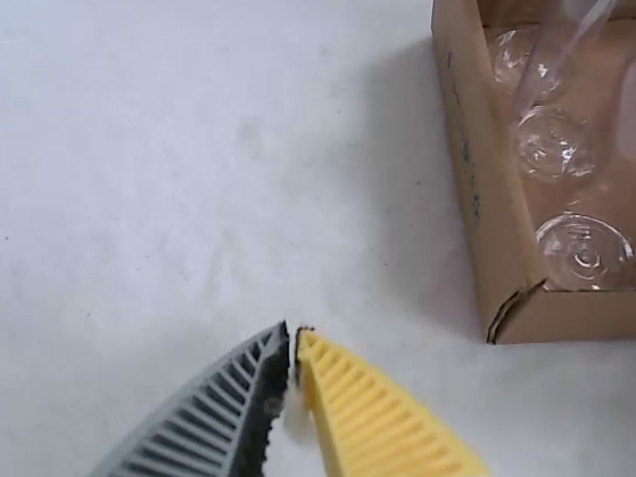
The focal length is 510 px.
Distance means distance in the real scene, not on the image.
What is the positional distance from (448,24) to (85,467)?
0.200m

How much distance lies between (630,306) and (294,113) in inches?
5.64

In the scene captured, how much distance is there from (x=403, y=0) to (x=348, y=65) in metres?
0.047

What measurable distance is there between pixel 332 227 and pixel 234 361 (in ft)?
0.276

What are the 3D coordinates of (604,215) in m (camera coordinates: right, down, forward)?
(0.105, -0.008, 0.189)

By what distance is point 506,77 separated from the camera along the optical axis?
0.212 metres

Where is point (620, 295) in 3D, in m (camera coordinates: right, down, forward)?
(0.077, 0.015, 0.131)

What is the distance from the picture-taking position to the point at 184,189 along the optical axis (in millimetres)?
206

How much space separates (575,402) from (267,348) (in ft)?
0.324

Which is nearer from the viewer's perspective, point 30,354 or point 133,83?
point 30,354

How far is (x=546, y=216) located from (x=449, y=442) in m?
0.120

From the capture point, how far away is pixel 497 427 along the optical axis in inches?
6.11

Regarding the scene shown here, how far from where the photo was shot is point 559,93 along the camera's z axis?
8.19 inches

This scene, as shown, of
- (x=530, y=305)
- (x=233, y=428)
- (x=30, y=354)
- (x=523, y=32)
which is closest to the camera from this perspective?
(x=233, y=428)

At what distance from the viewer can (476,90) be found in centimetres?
16.6

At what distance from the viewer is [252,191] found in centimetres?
20.3

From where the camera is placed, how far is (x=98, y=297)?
18.8 centimetres

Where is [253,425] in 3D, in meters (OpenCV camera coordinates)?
(-0.013, 0.037, 0.101)

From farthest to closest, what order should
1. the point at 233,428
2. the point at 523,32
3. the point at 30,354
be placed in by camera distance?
the point at 523,32, the point at 30,354, the point at 233,428

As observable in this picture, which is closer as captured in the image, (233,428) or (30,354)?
(233,428)

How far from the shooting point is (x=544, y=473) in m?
0.148

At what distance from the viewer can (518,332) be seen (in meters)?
0.158

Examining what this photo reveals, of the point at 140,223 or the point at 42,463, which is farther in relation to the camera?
the point at 140,223
